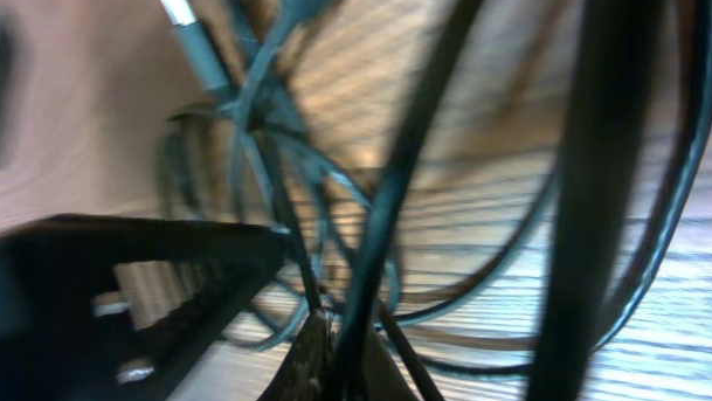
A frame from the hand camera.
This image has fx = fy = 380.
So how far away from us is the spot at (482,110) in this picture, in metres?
Roughly 0.110 m
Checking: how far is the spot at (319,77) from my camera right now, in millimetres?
Roughly 131 mm
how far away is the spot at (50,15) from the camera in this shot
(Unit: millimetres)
Roughly 195 mm
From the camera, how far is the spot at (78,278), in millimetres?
Roughly 96 mm
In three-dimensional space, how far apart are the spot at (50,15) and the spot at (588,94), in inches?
Roughly 9.9 in
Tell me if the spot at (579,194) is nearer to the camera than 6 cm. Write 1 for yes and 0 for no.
0
